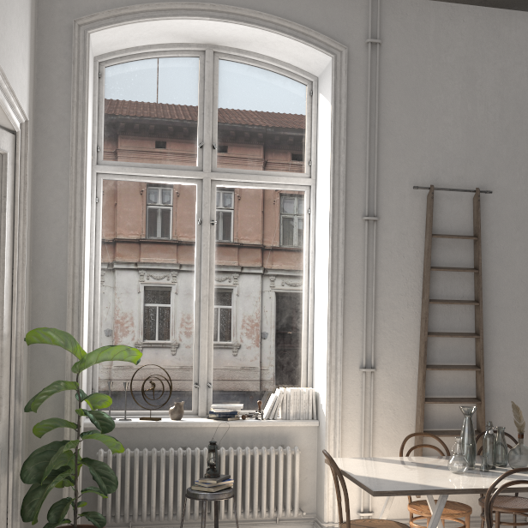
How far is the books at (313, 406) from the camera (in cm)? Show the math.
Opposite edges: (312, 388), (312, 419)
True span ≈ 25.0 cm
Span in pixels = 419 - 388 = 31 px
Focal length ≈ 760 px
Distance = focal length × true span / span in pixels = 760 × 25.0 / 31 = 612.9 cm
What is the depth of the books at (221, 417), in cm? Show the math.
Opposite edges: (207, 417), (239, 417)
True span ≈ 24.9 cm
Span in pixels = 239 - 207 = 32 px
Distance = focal length × true span / span in pixels = 760 × 24.9 / 32 = 591.4 cm
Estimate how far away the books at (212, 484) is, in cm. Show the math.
Opposite edges: (191, 486), (233, 484)
True span ≈ 29.5 cm
Span in pixels = √((233 - 191)² + (486 - 484)²) = 42 px
Distance = focal length × true span / span in pixels = 760 × 29.5 / 42 = 533.8 cm
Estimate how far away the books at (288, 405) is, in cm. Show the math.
Opposite edges: (287, 392), (287, 420)
True span ≈ 22.0 cm
Span in pixels = 420 - 392 = 28 px
Distance = focal length × true span / span in pixels = 760 × 22.0 / 28 = 597.1 cm
